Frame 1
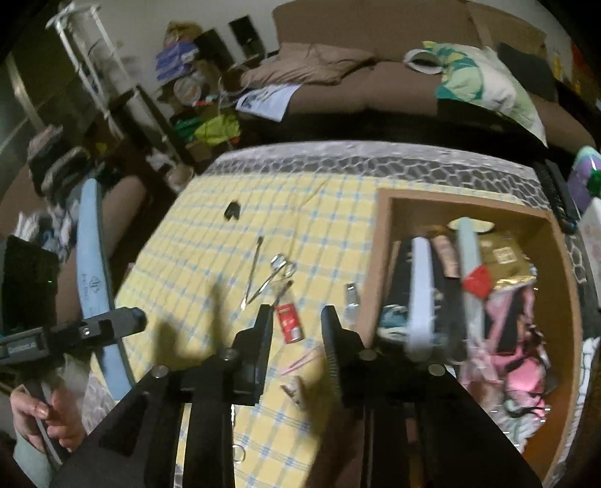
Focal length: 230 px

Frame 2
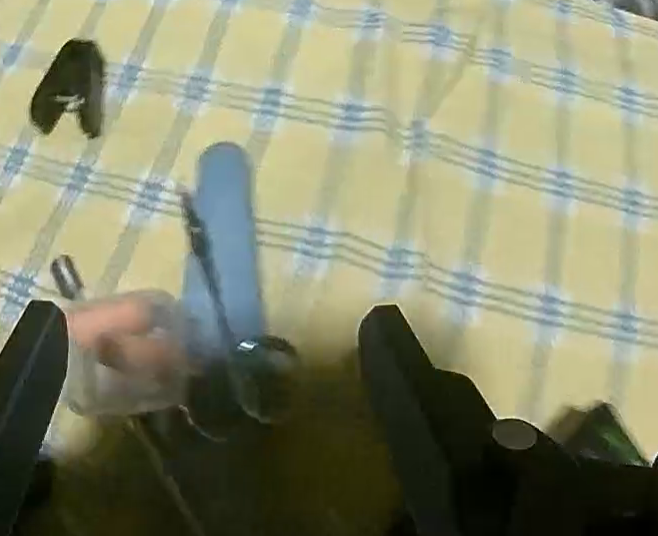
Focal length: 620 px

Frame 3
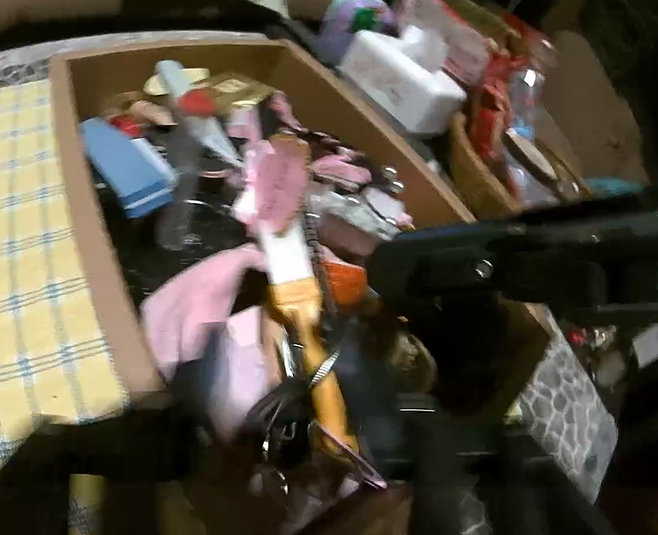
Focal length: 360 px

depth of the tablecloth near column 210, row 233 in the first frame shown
406 mm

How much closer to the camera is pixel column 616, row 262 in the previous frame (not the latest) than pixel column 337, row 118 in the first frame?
626 mm

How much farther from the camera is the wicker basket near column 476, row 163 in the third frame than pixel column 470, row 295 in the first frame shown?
214 mm

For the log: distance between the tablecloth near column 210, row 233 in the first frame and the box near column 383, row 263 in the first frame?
322 mm

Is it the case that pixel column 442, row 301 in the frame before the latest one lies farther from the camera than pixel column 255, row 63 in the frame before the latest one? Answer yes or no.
no

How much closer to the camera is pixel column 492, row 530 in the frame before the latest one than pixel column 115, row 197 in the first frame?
639 mm

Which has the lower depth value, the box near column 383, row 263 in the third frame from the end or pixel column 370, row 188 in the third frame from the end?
the box near column 383, row 263 in the third frame from the end

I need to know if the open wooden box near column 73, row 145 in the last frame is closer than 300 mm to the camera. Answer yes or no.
yes

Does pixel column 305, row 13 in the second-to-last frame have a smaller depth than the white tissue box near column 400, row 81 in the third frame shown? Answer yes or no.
yes

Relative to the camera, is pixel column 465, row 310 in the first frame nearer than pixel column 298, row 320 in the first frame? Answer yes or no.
yes

